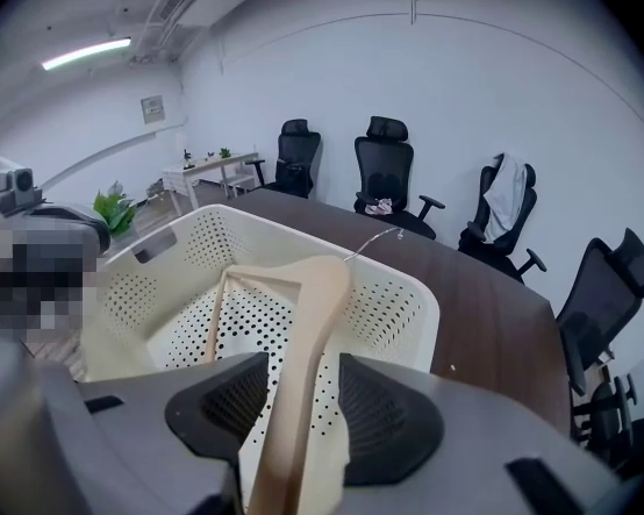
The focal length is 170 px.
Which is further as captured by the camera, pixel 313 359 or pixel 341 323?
pixel 341 323

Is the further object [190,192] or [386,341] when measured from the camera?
[190,192]

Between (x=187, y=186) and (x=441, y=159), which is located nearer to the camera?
(x=441, y=159)

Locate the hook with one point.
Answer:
(362, 248)

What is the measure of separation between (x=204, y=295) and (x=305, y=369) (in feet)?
0.95

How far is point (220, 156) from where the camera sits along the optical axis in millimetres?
1942

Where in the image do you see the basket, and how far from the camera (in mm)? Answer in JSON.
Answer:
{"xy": [401, 305], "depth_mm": 168}

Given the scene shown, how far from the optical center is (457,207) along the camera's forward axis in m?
1.31

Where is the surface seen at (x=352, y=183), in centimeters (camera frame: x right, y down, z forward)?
(33.1, -78.7, 179.8)

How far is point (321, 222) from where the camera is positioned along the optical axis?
0.54 metres

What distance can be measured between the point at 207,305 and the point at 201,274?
6.2cm

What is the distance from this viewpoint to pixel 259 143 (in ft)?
6.97

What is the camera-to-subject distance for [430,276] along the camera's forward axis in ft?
1.23

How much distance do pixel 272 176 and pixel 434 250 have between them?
2395 millimetres

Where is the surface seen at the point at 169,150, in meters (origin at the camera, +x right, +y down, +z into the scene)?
(-3.350, -2.496, 2.803)

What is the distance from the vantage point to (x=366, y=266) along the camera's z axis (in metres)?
0.18

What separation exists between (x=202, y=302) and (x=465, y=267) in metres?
0.62

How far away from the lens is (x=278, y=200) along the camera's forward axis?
67.6 cm

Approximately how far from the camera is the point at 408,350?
0.12 m

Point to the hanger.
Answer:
(307, 357)
